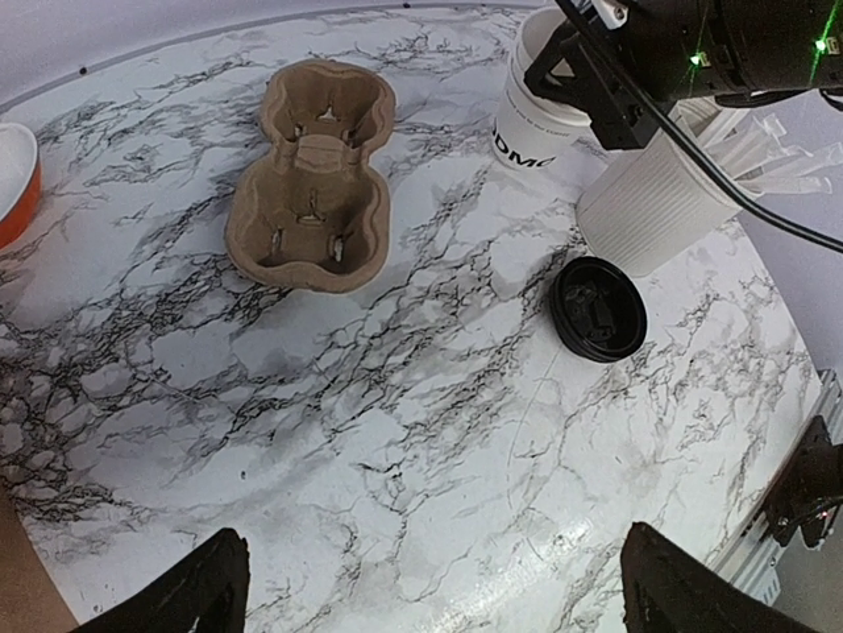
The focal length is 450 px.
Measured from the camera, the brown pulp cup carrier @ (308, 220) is 317mm away.
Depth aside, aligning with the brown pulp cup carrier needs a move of 91mm to the left and 25mm up.
